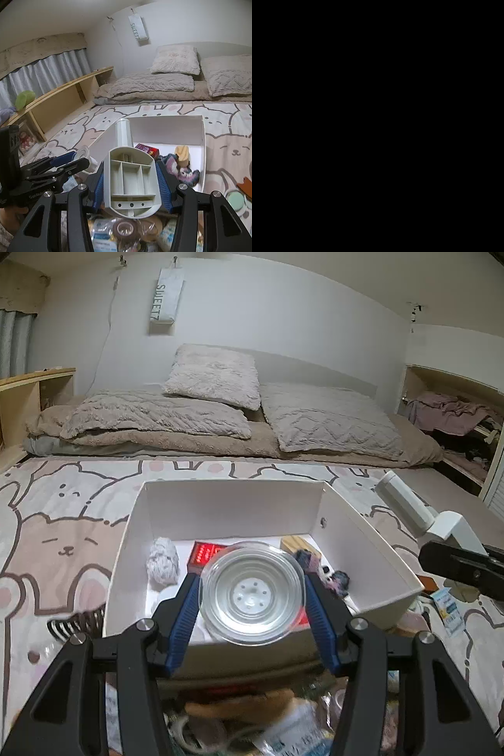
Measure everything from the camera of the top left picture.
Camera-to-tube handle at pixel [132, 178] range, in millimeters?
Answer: 96 mm.
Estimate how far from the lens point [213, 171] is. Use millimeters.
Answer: 248 mm.
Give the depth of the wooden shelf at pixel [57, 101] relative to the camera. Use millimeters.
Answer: 1005 mm.
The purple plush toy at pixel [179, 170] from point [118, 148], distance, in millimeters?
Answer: 225 mm.
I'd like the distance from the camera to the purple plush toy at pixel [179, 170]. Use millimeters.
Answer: 261 mm.
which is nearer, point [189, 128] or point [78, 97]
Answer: Point [189, 128].
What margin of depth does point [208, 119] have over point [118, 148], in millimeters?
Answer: 341 mm.
